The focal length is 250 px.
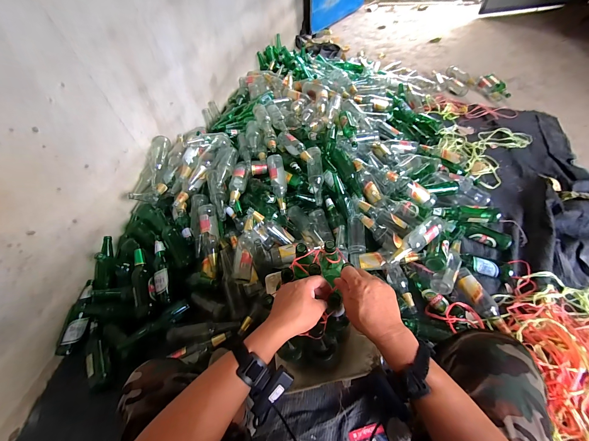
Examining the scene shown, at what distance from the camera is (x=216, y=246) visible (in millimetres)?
1002

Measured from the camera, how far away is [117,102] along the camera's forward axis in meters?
0.954

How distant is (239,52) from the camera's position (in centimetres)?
162.0

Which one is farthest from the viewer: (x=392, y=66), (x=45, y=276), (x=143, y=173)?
(x=392, y=66)

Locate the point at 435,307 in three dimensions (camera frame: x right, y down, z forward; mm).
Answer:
(497, 307, 876)

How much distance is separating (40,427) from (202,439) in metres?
0.906

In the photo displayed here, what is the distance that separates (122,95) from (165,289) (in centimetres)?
76.7

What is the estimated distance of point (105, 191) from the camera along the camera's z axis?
3.206 feet

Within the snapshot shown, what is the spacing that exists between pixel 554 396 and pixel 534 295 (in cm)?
31.8

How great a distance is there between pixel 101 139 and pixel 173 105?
1.274 ft

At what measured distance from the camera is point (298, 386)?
61.7 cm

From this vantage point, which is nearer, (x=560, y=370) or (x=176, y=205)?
(x=560, y=370)

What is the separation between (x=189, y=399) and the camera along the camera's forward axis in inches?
12.82

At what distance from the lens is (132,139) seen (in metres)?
1.046

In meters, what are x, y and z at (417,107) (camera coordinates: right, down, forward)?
(0.787, -0.718, 1.582)

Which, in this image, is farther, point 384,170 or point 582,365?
point 384,170

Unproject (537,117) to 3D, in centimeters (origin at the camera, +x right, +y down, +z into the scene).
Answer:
(147.8, -62.5, 151.0)

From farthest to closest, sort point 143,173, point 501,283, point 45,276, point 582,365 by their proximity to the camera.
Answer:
1. point 143,173
2. point 501,283
3. point 45,276
4. point 582,365

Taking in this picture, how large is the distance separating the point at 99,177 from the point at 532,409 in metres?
1.296

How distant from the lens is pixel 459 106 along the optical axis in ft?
5.281

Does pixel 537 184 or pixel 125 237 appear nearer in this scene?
pixel 125 237

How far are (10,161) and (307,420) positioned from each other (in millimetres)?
1153

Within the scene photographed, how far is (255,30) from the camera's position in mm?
1755
